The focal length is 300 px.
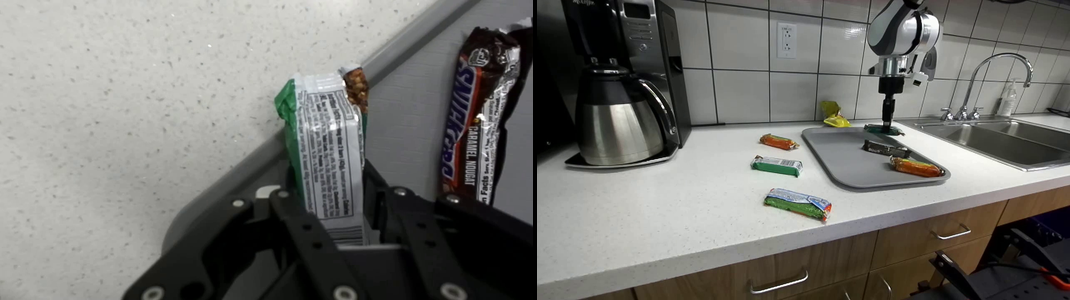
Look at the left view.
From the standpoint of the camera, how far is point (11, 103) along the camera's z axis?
19.4 cm

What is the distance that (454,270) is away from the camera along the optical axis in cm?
7.6

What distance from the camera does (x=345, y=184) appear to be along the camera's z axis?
0.491 feet

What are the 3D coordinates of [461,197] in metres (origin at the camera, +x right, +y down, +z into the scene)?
(0.077, 0.020, 0.122)

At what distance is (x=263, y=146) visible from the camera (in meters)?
0.19

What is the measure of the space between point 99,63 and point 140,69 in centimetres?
2.5

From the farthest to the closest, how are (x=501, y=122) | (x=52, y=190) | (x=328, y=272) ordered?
(x=52, y=190) > (x=501, y=122) > (x=328, y=272)

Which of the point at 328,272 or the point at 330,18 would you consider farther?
the point at 330,18

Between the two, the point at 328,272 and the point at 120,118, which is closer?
the point at 328,272

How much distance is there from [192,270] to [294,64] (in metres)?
0.15

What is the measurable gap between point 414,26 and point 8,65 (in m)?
0.25

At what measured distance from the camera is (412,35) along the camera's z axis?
0.18 m

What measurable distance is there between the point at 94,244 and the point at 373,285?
21.1 cm

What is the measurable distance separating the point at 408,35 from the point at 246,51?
3.88 inches

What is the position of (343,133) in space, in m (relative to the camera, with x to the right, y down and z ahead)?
(0.034, -0.006, 0.142)

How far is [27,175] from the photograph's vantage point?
20.6 centimetres

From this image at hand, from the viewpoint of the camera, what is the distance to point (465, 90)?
19.1 cm

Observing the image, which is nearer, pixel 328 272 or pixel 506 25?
pixel 328 272

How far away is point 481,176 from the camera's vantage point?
19.3 centimetres

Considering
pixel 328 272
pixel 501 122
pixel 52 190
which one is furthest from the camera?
pixel 52 190

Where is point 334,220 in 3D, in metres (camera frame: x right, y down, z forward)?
(0.034, 0.038, 0.156)

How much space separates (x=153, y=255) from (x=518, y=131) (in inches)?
10.94

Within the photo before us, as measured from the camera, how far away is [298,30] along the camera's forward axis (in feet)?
0.64
